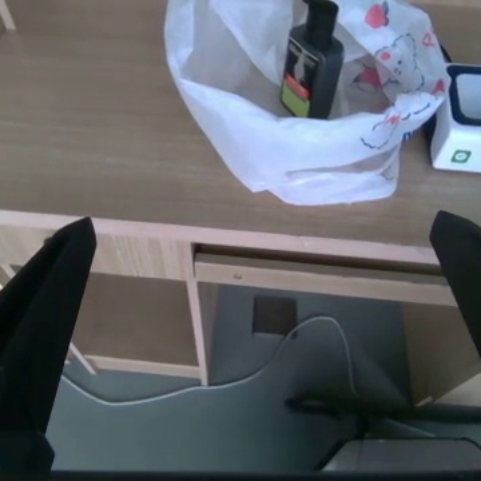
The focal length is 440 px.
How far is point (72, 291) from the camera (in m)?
0.12
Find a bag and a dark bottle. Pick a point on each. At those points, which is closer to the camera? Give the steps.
Bag: at (322, 162), depth: about 40.5 cm
Dark bottle: at (314, 54), depth: about 44.9 cm
Compare the depths: 40.5 < 44.9
Answer: bag
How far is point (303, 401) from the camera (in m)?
1.02
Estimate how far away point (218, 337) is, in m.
1.11
